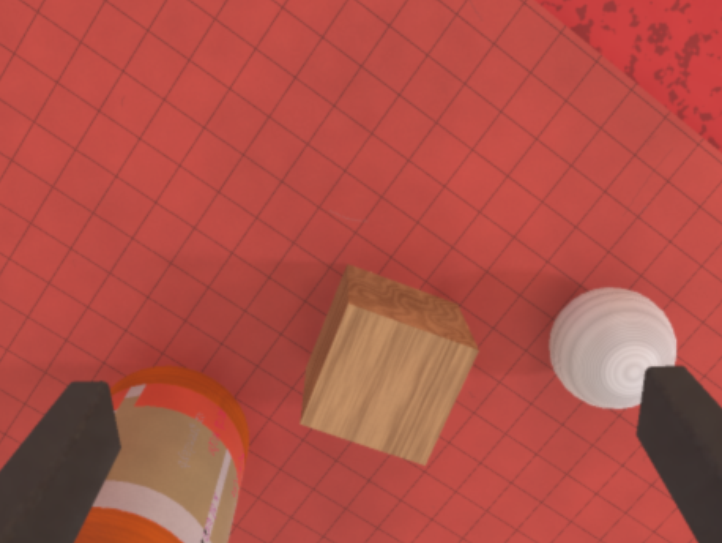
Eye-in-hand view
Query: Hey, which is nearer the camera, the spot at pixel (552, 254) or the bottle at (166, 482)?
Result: the bottle at (166, 482)
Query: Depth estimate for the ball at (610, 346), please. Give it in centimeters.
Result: about 22.6 centimeters
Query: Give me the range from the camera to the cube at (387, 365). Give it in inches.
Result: about 8.7 inches
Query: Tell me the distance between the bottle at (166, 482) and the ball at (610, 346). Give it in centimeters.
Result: about 13.6 centimeters
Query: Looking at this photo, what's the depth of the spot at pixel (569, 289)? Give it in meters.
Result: about 0.260 meters
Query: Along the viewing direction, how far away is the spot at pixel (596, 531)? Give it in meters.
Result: about 0.289 meters
